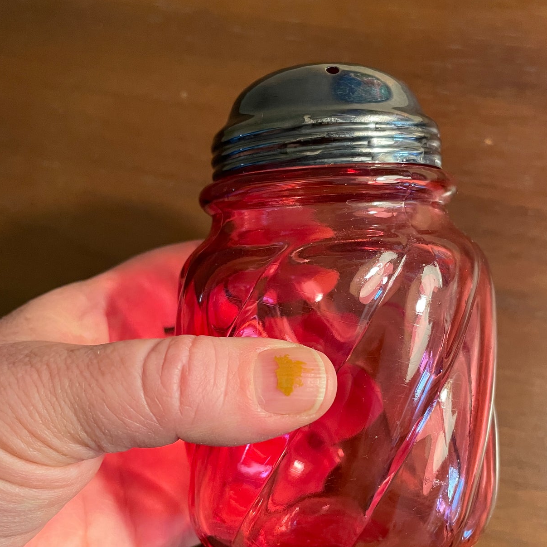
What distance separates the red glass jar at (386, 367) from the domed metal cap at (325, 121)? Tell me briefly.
52 mm
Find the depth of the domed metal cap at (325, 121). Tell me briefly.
The camera is 168 mm from the domed metal cap at (325, 121).
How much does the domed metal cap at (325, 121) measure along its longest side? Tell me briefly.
Looks like 45 mm.
